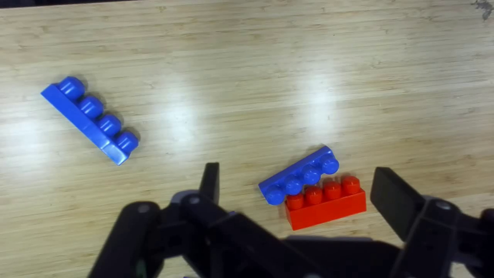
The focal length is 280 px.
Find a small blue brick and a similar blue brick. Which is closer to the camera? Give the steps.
Small blue brick: pixel (283, 184), depth ≈ 43.3 cm
Similar blue brick: pixel (62, 94), depth ≈ 34.3 cm
Comparison: 34.3 < 43.3
Closer: similar blue brick
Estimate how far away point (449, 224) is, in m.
0.097
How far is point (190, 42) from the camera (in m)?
0.376
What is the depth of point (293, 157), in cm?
45.6
